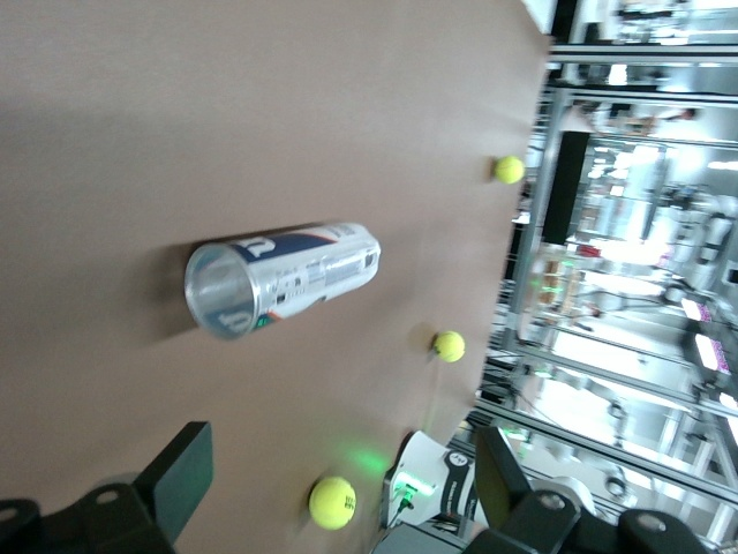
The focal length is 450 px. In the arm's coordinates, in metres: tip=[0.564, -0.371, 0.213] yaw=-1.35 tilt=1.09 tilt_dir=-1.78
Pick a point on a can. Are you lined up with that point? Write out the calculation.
Can: pixel (284, 277)
Going straight down, the gripper lands at: (31, 309)
Offset right in the picture ≈ 0.149 m
Offset up in the picture ≈ -0.029 m, ignoring height (the point only appears above the landing spot because of the viewpoint)
Picture right, in the arm's axes = (cos(yaw), sin(yaw)) = (cos(-1.35), sin(-1.35)) = (0.219, -0.976)
Picture up, in the arm's axes = (-sin(yaw), cos(yaw)) = (0.976, 0.219)
Move = offset right * picture right + offset up * picture up = 0.149 * (0.219, -0.976) + (-0.029) * (0.976, 0.219) = (0.004, -0.152) m
New position = tip + move = (0.564, -0.371) + (0.004, -0.152) = (0.568, -0.523) m
Length of the move = sqrt(0.004^2 + (-0.152)^2) = 0.152 m
Lined up (within 0.02 m)? 0.152 >= 0.02, so no
